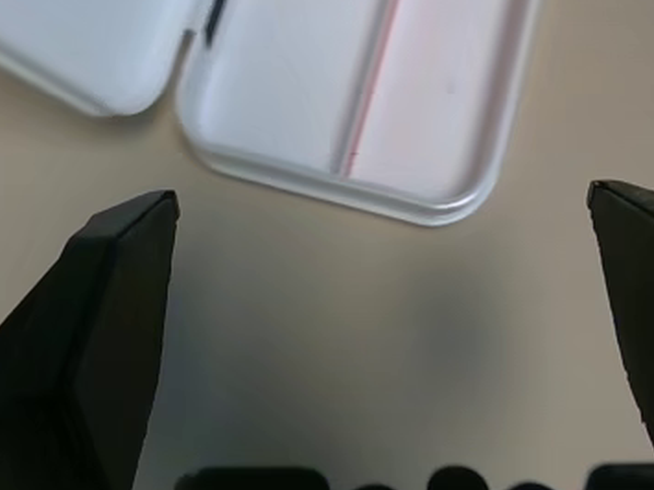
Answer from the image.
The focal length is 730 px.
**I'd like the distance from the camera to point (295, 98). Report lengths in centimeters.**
approximately 19.8 centimetres

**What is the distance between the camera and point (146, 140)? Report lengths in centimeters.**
approximately 19.7 centimetres

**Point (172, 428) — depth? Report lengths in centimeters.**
approximately 18.3 centimetres

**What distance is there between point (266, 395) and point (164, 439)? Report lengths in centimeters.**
approximately 2.7 centimetres

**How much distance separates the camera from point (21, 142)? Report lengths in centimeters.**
approximately 19.8 centimetres

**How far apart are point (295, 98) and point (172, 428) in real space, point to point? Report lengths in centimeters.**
approximately 9.1 centimetres

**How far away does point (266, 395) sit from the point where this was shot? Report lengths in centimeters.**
approximately 18.4 centimetres

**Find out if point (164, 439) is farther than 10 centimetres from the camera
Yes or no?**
yes

